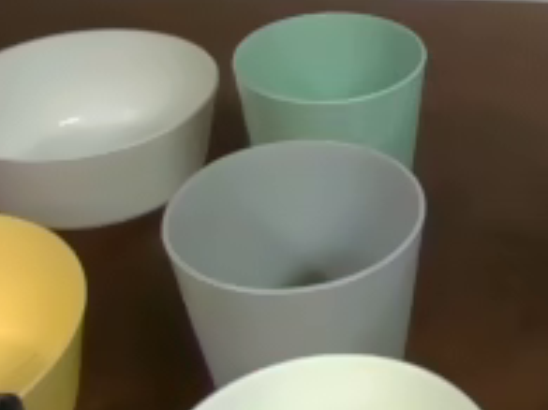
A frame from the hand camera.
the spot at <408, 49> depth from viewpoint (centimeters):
37.5
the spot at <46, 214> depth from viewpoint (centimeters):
41.6
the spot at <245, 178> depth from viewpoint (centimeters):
30.7
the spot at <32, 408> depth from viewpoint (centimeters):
29.0
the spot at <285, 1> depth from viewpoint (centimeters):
63.1
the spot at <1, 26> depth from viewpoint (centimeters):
62.8
